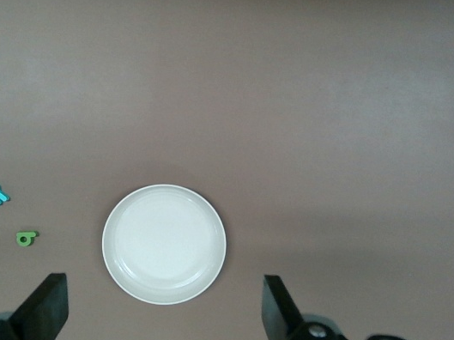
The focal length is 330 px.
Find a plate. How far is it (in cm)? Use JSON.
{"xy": [164, 237], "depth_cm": 54.9}
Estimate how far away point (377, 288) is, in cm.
55.8
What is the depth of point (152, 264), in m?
0.552
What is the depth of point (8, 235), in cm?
55.7
